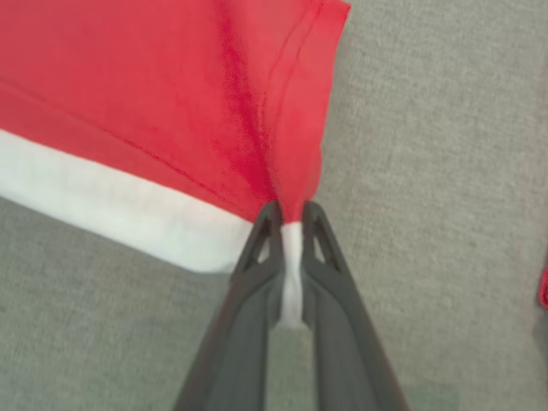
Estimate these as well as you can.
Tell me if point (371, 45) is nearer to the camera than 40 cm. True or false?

True.

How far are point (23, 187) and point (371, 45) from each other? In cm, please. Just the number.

16.7

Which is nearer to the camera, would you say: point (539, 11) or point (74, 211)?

point (74, 211)

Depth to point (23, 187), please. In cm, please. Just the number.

16.3

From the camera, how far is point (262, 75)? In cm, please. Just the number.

16.0

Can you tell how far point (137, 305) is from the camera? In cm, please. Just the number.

16.0

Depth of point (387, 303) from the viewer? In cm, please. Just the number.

15.8

